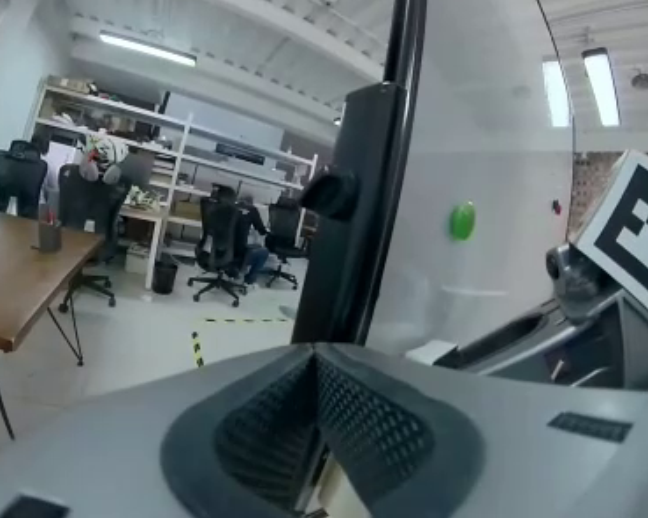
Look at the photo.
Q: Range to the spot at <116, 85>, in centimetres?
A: 337
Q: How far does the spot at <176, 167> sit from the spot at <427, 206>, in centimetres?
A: 385
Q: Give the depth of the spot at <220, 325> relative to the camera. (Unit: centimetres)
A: 239
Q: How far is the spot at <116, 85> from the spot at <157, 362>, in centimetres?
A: 494
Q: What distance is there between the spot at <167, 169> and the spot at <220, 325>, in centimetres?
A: 240
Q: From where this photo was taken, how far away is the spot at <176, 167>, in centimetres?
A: 319
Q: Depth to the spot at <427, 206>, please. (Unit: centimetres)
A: 19
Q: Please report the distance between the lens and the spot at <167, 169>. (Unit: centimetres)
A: 325
